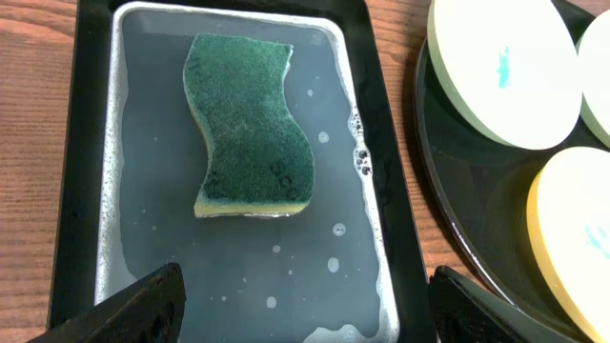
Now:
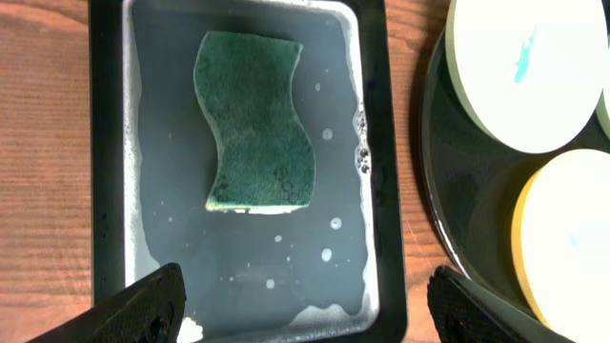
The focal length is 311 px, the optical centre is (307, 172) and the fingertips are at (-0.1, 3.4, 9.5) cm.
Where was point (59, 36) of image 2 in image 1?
[45, 47]
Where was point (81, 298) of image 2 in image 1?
[36, 332]
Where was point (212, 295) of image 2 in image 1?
[202, 319]
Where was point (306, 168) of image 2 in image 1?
[304, 163]
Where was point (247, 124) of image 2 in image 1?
[239, 118]
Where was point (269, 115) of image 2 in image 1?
[262, 110]
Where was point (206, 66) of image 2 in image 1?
[196, 64]
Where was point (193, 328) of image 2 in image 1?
out of view
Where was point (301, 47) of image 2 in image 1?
[292, 48]
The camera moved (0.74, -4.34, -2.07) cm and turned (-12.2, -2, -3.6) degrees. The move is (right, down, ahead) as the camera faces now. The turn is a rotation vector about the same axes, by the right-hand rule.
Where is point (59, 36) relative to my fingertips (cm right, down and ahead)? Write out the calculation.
Match in image 1: (45, 47)
Lens distortion: small
Without the rotation = (45, 47) rotated by (12.2, 2, 3.6) degrees = (43, -52)
Shift in y = -52 - 36 = -88 px
Pixels from centre = -52 - 172 = -224 px
Depth = (focal length · move down - pixels from centre · move ahead) / shift = (311 · (-4.34) - (-224) · (-2.07)) / (-88) = (-1349.74 - 463.68) / (-88) = -1813.42 / (-88) = 20.6 cm
Right of the camera ≈ -16.7 cm
Down from the camera ≈ -9.1 cm
Offset = (right, down, depth) - fingertips = (-16.7, -9.1, 20.6) - (-0.1, 3.4, 9.5) = (-16.6, -12.5, 11.1) cm
Between the fingers? no
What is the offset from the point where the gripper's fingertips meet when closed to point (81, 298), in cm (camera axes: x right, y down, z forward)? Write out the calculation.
Match in image 1: (36, 332)
Lens distortion: small
Without the rotation = (36, 332) rotated by (12.2, 2, 3.6) degrees = (67, 238)
Shift in y = 238 - 298 = -60 px
Pixels from centre = 238 - 172 = 66 px
Depth = (focal length · move down - pixels from centre · move ahead) / shift = (311 · (-4.34) - 66 · (-2.07)) / (-60) = (-1349.74 - (-136.62)) / (-60) = -1213.12 / (-60) = 20.2 cm
Right of the camera ≈ -14.9 cm
Down from the camera ≈ 8.4 cm
Offset = (right, down, depth) - fingertips = (-14.9, 8.4, 20.2) - (-0.1, 3.4, 9.5) = (-14.8, 5.0, 10.7) cm
Between the fingers? no
